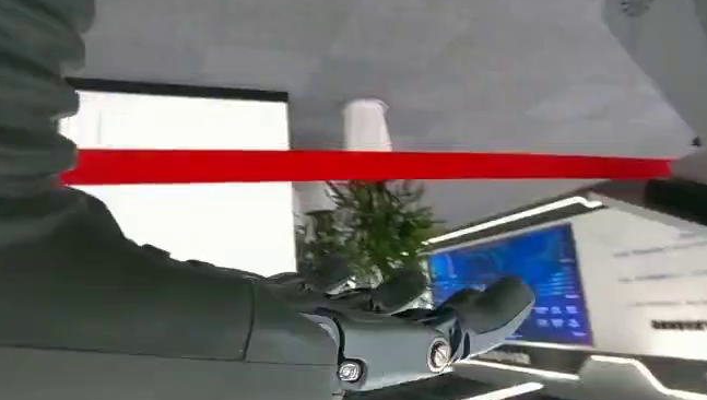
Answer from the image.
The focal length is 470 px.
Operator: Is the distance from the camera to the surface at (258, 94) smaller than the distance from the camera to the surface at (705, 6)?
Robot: No.
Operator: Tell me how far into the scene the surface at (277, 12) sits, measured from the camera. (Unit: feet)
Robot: 5.7ft.
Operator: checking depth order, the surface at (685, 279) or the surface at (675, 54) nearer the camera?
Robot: The surface at (675, 54).
